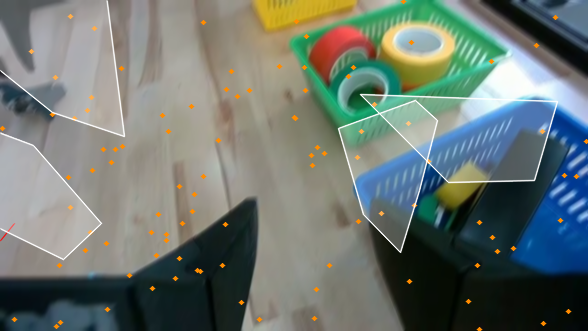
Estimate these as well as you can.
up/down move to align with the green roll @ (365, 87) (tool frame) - Up 1 inch.
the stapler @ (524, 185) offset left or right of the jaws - Right 5 inches.
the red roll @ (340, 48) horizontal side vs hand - Right.
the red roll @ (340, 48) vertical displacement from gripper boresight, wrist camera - Up 2 inches.
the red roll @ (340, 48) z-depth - 10 inches.
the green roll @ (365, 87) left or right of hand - Right.
